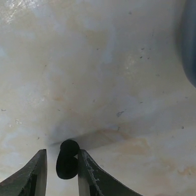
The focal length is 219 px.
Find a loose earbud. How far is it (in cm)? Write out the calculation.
Pixel: (67, 160)
Edges: (66, 179), (69, 139)
Span in the image = √((69 − 66)² + (179 − 139)²) = 40 px
True span ≈ 3.0 cm
Depth = focal length × true span ÷ span in the image = 219 × 3.0 ÷ 40 = 16.4 cm
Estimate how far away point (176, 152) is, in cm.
14.8
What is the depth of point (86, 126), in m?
0.14
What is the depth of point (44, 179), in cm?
13.0
